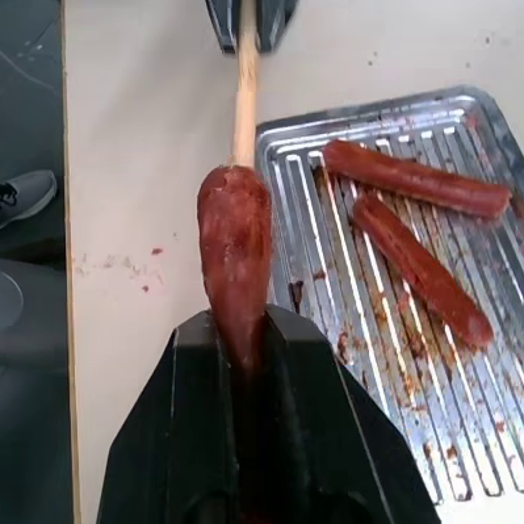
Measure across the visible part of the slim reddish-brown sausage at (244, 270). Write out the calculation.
True span ≈ 1.2 cm
Edge pixels: (202, 272), (268, 270)
Apparent span = √((268 − 202)² + (272 − 270)²) = 66 px
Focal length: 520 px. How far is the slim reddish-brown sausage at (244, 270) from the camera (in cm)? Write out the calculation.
Distance from the camera = focal length × true span ÷ apparent span = 520 × 1.2 ÷ 66 = 9.5 cm
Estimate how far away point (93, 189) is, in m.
0.305
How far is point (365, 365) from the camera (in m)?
0.239
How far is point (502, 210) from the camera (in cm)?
24.7
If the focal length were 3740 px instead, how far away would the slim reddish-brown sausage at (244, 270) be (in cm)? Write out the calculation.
Distance from the camera = focal length × true span ÷ apparent span = 3740 × 1.2 ÷ 66 = 68.0 cm
